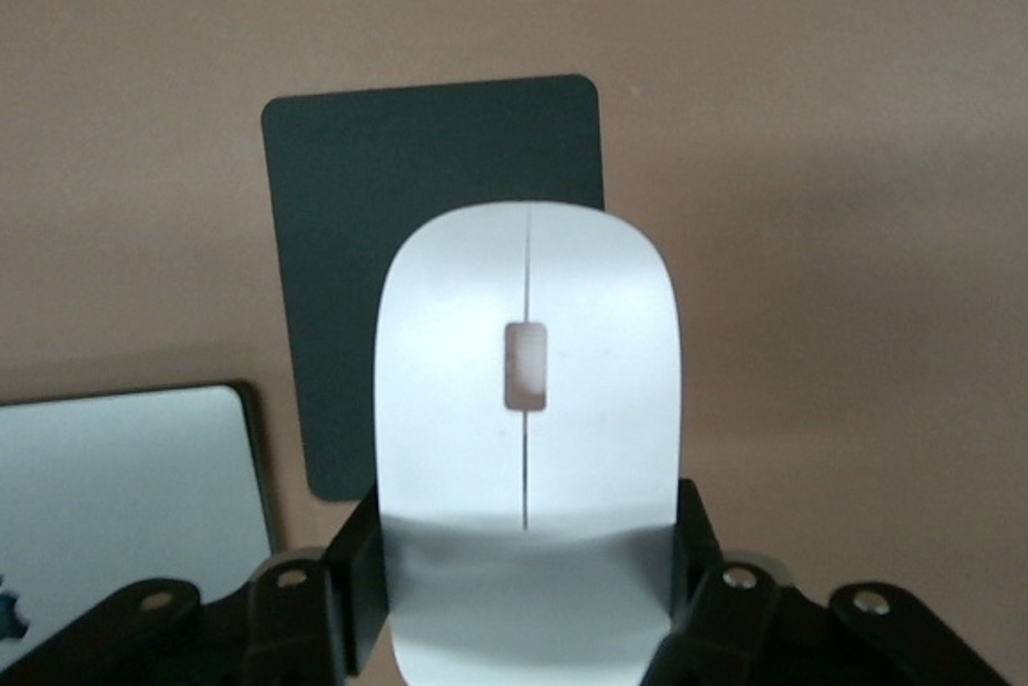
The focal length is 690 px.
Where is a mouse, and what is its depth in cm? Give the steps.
Pixel: (529, 359)
Edges: (377, 448), (679, 448)
Apparent span = 679 - 377 = 302 px
True span ≈ 5.7 cm
Distance = focal length · true span / apparent span = 690 · 5.7 / 302 = 13.0 cm
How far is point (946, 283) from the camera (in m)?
0.339
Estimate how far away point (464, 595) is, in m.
0.135
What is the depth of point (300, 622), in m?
0.100
